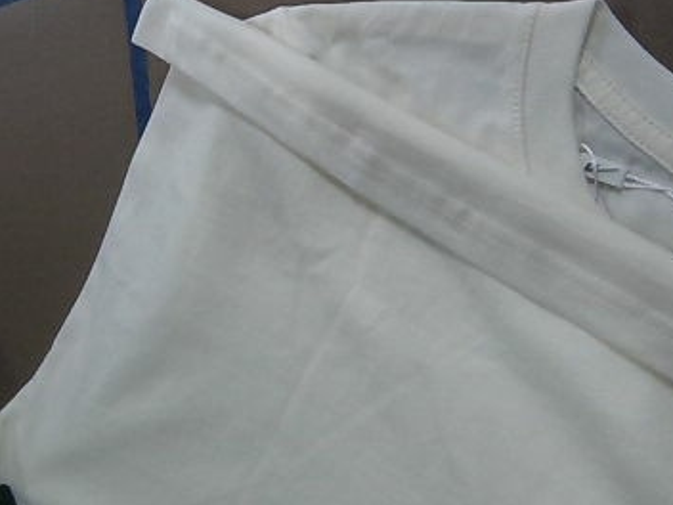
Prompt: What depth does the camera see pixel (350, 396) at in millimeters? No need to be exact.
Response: 364

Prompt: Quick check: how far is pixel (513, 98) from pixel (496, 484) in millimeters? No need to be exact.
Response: 145

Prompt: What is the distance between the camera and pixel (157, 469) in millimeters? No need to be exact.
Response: 399

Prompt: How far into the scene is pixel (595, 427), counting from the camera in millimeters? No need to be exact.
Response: 326

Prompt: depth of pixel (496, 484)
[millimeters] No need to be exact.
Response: 340

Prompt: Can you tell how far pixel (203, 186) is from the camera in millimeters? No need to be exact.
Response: 390

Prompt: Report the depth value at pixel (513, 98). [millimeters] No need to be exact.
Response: 332

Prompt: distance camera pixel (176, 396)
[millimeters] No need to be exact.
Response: 396

